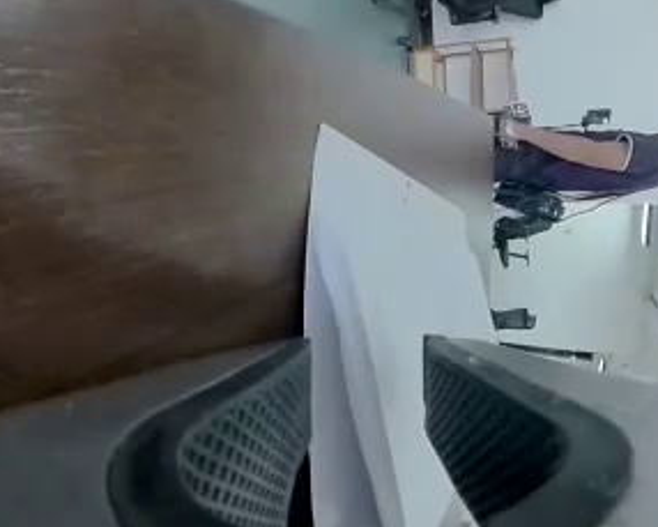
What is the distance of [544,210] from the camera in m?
1.133

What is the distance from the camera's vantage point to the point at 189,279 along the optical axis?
0.087 m

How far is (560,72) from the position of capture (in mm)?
1786

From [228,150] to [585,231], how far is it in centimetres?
553.8

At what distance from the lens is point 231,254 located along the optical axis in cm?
9.6

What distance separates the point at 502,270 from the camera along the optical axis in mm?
5041

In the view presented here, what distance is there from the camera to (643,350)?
13.655 ft

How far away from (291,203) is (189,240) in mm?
39

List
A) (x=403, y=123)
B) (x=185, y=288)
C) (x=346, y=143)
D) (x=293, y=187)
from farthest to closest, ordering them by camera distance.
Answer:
(x=403, y=123)
(x=346, y=143)
(x=293, y=187)
(x=185, y=288)

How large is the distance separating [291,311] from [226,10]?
0.097 metres

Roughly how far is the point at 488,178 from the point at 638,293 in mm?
5588

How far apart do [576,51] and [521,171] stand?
1509 millimetres

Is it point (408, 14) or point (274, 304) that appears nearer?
point (274, 304)

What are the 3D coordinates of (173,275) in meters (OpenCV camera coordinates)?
(-0.038, 0.004, 0.083)

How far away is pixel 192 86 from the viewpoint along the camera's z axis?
0.076 metres

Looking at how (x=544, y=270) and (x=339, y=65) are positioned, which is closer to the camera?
(x=339, y=65)

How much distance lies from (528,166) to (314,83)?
4.094ft

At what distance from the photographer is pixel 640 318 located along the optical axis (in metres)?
4.203

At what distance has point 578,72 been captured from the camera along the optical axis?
1.725 meters

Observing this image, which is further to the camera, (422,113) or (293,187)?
(422,113)

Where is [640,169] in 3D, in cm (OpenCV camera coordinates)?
(104.4, -26.0, 87.6)

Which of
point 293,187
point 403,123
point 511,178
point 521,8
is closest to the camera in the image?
point 293,187

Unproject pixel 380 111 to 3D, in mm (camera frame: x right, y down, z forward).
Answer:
(25, -75, 159)
